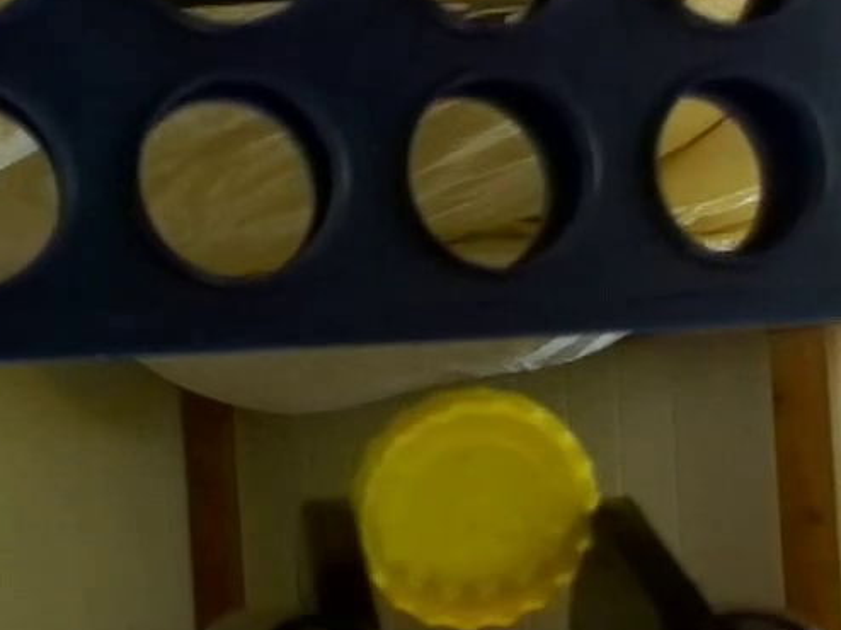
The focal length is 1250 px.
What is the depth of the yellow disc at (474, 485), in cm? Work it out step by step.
Physical size ≈ 3.1 cm
Endpoints: (455, 391), (503, 625)
Size in pixels = √((503 − 455)² + (625 − 391)²) = 239 px
Distance = focal length × physical size / size in pixels = 1250 × 3.1 / 239 = 16.2 cm
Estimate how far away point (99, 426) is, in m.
2.25
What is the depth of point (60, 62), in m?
0.15
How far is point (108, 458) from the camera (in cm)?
224.8
